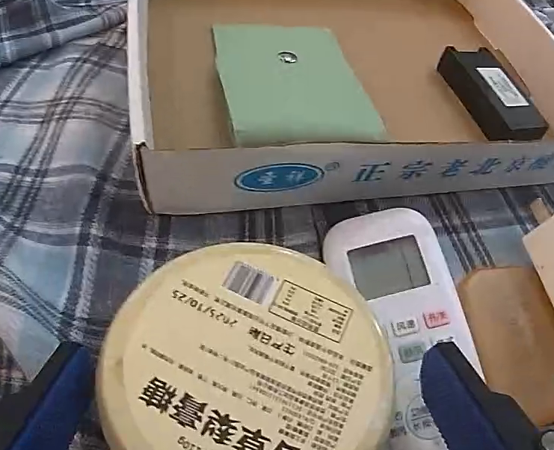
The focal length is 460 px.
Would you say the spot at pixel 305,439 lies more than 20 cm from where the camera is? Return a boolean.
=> false
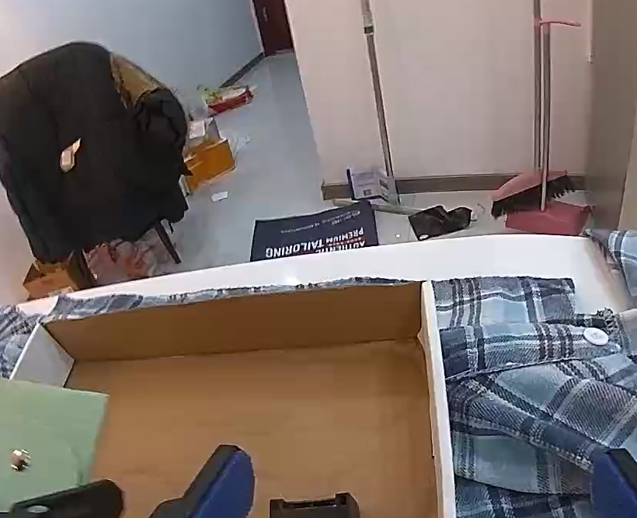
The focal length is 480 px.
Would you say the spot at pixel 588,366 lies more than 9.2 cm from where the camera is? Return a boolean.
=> true
